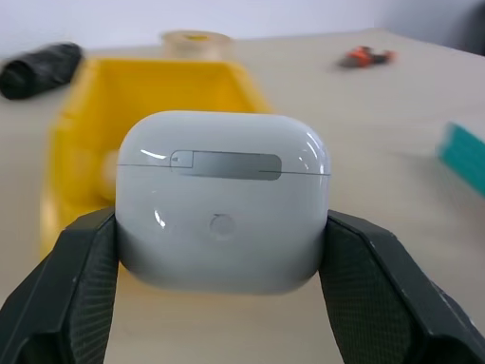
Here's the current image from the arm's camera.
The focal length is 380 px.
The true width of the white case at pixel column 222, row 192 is 5.0 cm.
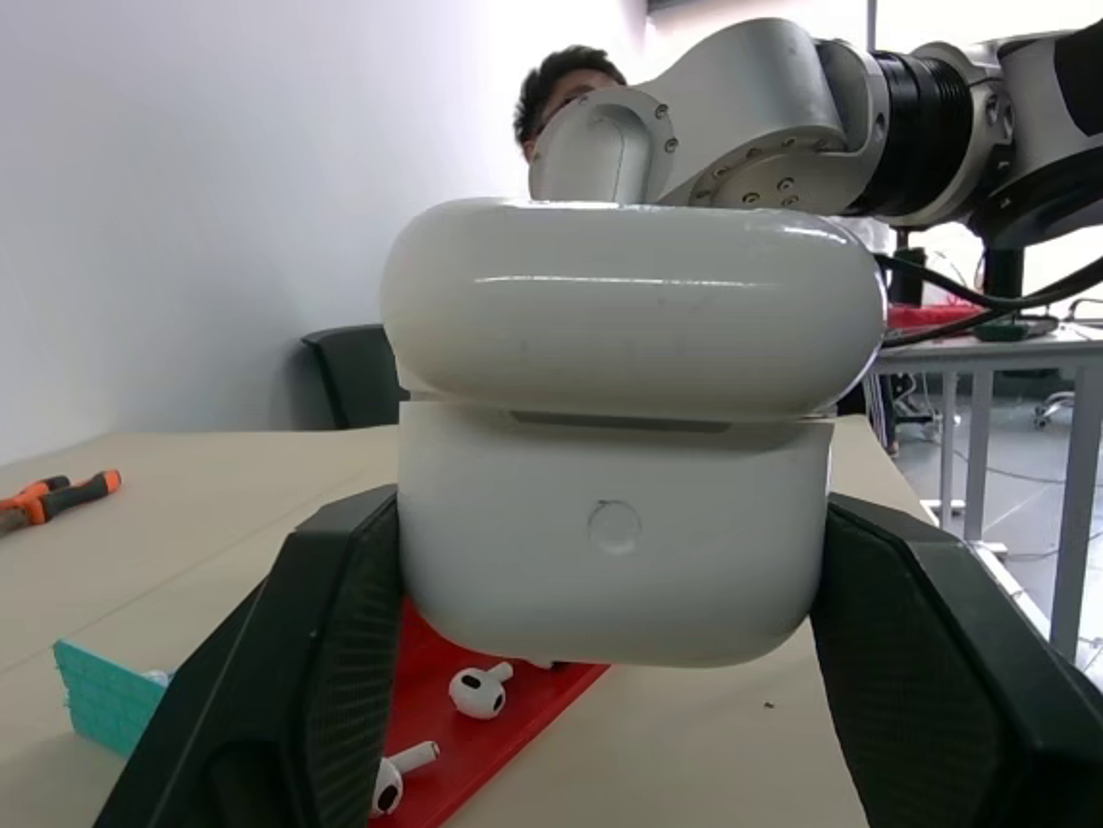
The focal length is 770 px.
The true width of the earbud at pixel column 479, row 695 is 1.9 cm.
